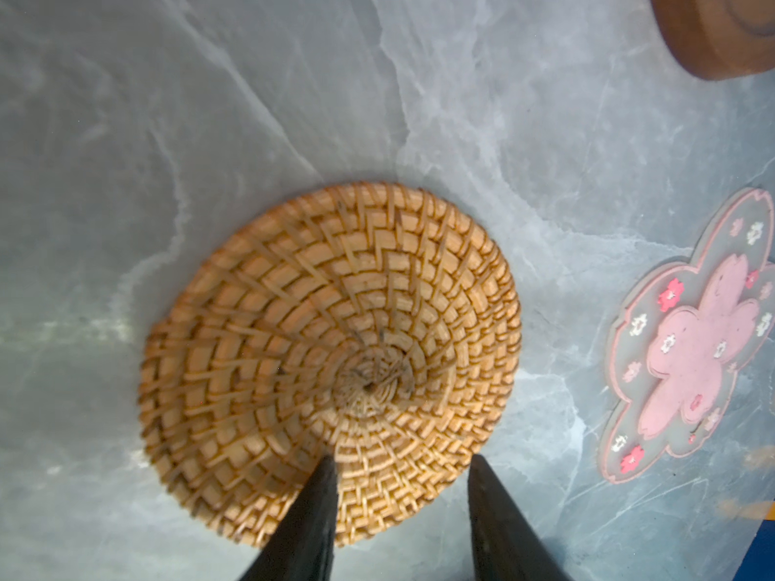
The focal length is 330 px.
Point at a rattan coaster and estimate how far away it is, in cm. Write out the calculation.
Pixel: (338, 336)
Edges: (186, 507), (480, 227)
Size in pixels = sqrt((480 - 186)^2 + (507 - 227)^2) = 406 px
Actual size ≈ 10.4 cm
Depth = focal length * actual size / size in pixels = 330 * 10.4 / 406 = 8.5 cm
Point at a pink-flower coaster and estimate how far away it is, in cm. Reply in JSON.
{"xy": [699, 312], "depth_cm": 17.0}
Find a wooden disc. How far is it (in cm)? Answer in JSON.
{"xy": [725, 37], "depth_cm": 10.6}
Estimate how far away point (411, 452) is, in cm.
10.9
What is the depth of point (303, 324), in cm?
8.2
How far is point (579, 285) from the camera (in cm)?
12.7
